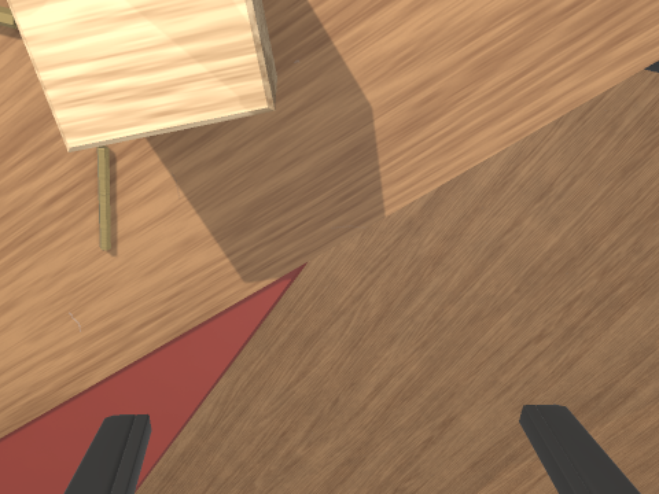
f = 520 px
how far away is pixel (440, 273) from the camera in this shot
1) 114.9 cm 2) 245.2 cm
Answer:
1
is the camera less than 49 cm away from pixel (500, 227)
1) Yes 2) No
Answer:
2
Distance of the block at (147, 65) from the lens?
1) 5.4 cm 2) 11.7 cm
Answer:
2
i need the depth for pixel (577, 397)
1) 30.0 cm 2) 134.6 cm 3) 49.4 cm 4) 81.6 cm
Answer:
2
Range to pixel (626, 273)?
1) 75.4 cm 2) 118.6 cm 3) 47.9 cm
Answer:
2
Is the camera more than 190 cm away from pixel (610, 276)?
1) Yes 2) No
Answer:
2
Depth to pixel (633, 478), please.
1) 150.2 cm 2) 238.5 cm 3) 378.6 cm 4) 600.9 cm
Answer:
1
